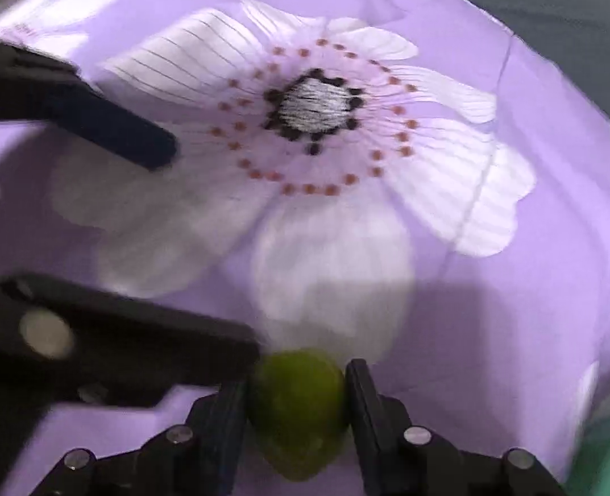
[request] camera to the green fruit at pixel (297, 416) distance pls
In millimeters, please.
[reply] It's about 98 mm away.
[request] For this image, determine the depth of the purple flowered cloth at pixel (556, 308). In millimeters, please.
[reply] Around 139 mm.
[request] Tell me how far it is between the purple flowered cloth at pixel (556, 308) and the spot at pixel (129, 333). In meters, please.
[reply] Straight line: 0.177 m.
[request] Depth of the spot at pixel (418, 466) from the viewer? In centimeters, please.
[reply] 6.4 cm from the camera.
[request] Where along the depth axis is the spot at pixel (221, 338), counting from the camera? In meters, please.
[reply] The depth is 0.072 m.
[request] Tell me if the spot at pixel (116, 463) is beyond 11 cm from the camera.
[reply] no
